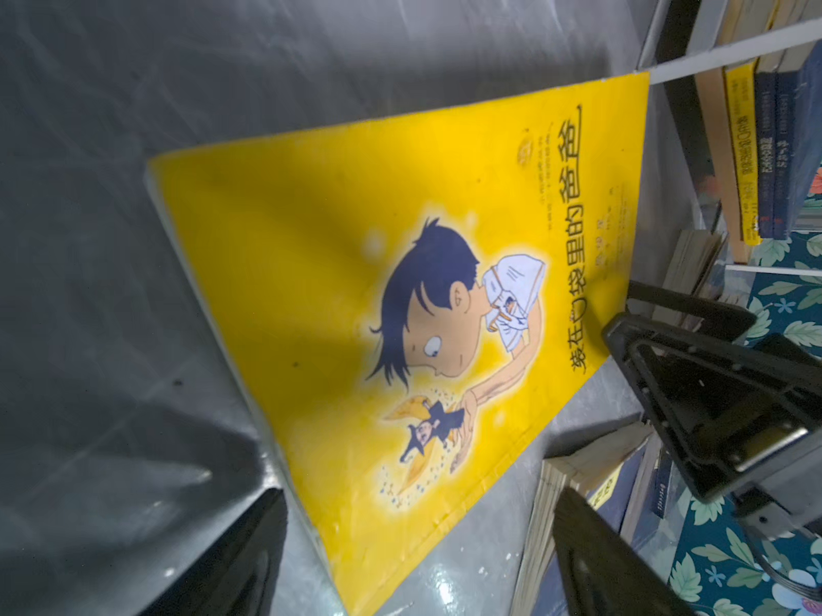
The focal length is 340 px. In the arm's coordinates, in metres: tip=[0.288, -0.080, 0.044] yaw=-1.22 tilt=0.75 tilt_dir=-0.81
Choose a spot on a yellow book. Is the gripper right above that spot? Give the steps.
Yellow book: pixel (403, 320)
Going straight down, the gripper lands at: (380, 475)
Error right in the image ≈ 0.005 m
Error up in the image ≈ 0.047 m
Image right, in the arm's axes = (cos(yaw), sin(yaw)) = (cos(-1.22), sin(-1.22)) = (0.344, -0.939)
Image up, in the arm's axes = (-sin(yaw), cos(yaw)) = (0.939, 0.344)
Move = error right × image right + error up × image up = 0.005 × (0.344, -0.939) + 0.047 × (0.939, 0.344) = (0.046, 0.011) m
New position = tip + move = (0.288, -0.080) + (0.046, 0.011) = (0.334, -0.069) m
Length of the move = √(0.046² + 0.011²) = 0.047 m
Lined up (within 0.02 m)? 0.047 ≥ 0.02, so no
